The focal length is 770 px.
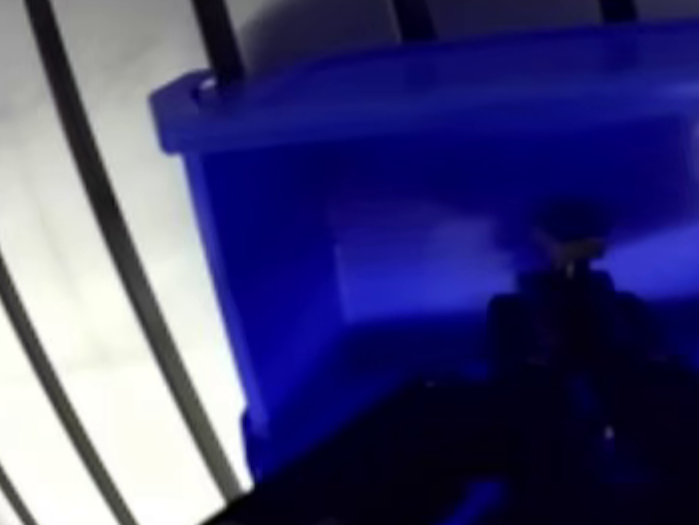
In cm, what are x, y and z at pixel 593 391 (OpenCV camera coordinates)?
(4.7, 2.5, 14.2)

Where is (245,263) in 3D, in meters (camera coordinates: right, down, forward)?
(-0.025, 0.000, 0.184)

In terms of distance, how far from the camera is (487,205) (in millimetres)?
197

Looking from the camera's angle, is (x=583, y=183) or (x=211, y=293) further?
(x=211, y=293)

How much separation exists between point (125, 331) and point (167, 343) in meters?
0.01

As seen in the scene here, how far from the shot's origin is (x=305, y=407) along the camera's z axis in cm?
20.4

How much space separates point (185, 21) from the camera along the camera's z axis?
0.630 ft

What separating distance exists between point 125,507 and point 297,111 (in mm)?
206

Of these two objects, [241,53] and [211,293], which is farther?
[211,293]

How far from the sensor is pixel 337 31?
0.19 meters

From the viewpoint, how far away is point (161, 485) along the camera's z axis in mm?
261

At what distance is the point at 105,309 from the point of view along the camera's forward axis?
0.23 metres

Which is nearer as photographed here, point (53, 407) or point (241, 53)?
point (241, 53)

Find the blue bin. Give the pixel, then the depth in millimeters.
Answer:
[583,69], 131 millimeters

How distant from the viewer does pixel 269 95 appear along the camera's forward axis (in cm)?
14.8

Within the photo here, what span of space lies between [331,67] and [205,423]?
0.13 meters

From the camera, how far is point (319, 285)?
0.678ft

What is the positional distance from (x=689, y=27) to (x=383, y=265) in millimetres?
102
